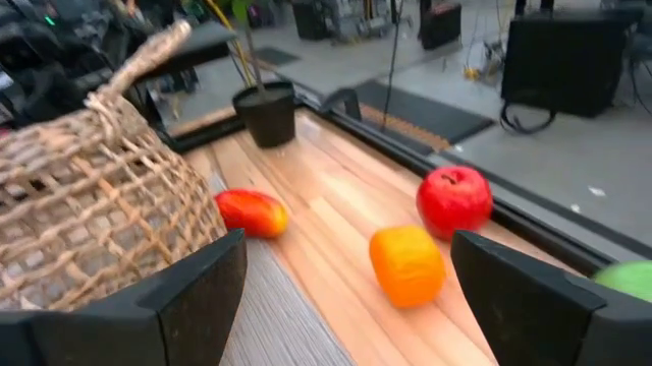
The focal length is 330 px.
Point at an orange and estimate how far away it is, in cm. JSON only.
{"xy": [405, 257], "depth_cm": 28.4}
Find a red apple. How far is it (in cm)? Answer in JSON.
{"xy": [453, 194], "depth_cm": 33.8}
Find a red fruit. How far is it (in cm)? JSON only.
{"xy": [252, 211], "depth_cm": 40.6}
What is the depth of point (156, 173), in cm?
27.0
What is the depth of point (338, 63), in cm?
394.8
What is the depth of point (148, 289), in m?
0.065
